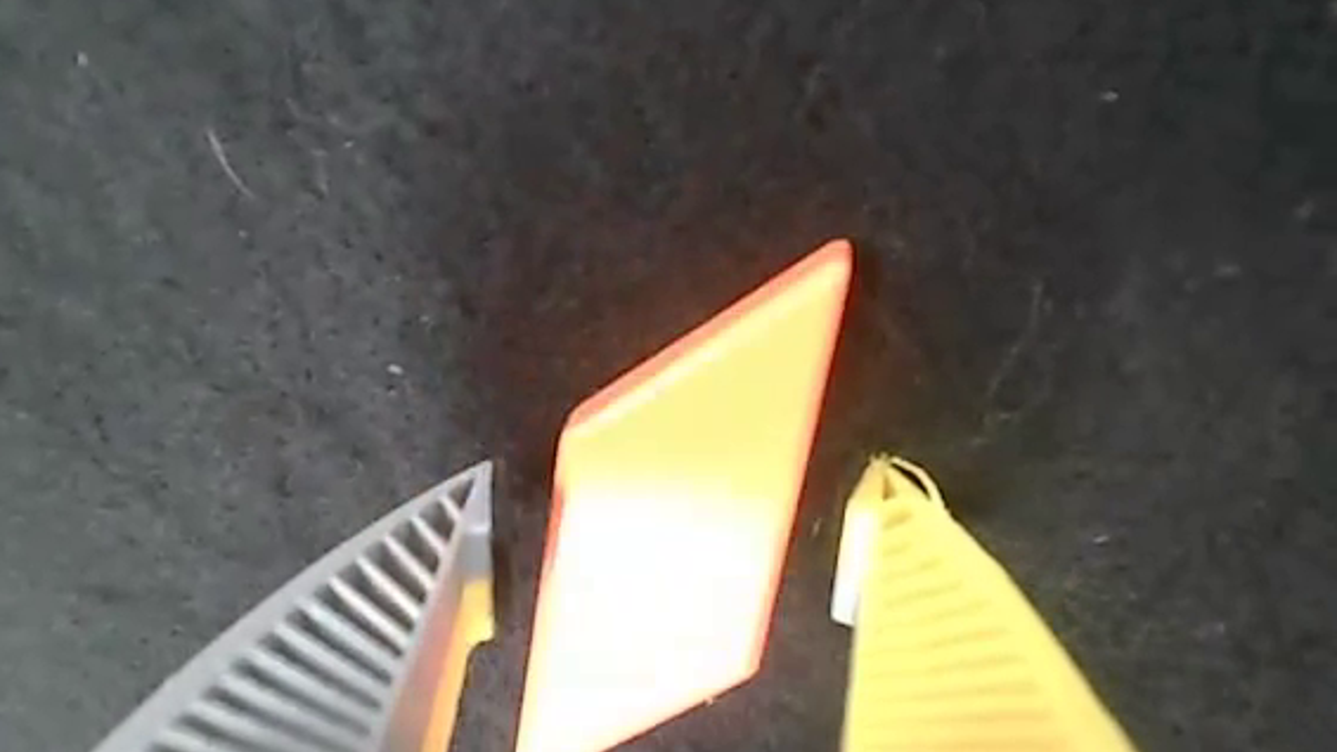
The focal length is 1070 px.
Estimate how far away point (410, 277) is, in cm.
11.8
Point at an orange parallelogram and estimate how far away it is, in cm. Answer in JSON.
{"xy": [711, 405], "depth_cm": 11.6}
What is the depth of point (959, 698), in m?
0.09
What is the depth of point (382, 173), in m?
0.11
